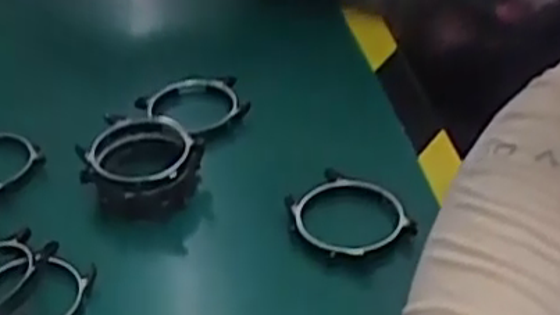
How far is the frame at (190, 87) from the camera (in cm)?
43.1
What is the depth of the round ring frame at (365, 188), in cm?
36.6
